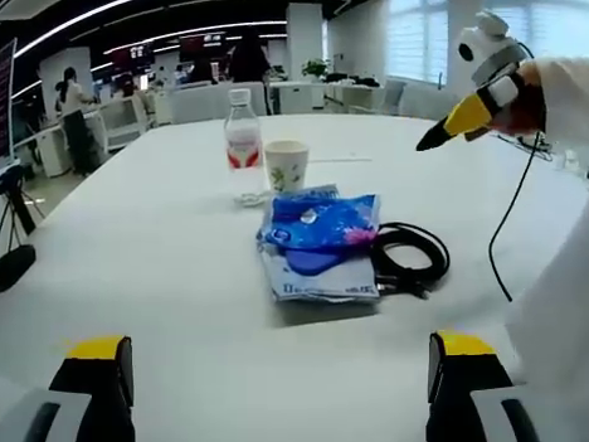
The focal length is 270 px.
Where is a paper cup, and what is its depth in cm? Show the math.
Pixel: (286, 155)
Opposite edges: (267, 166), (306, 166)
Apparent size = 306 − 267 = 39 px
Real size ≈ 6.0 cm
Distance from the camera = focal length × real size ÷ apparent size = 270 × 6.0 ÷ 39 = 41.5 cm
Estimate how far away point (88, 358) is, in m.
0.069
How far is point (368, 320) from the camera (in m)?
0.228
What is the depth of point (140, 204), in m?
0.442
